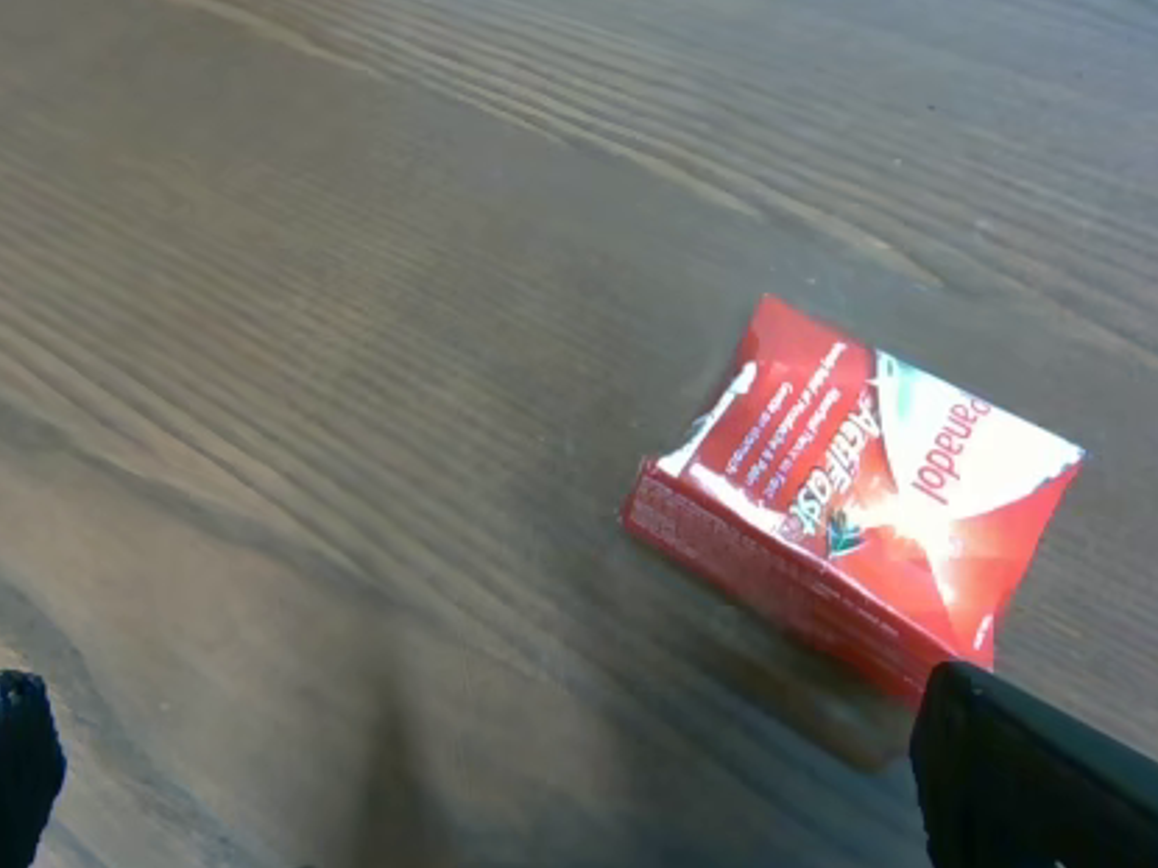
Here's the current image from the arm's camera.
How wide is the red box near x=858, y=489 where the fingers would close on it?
Something like 7.5 cm.
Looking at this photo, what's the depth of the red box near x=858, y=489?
Close to 20.3 cm.
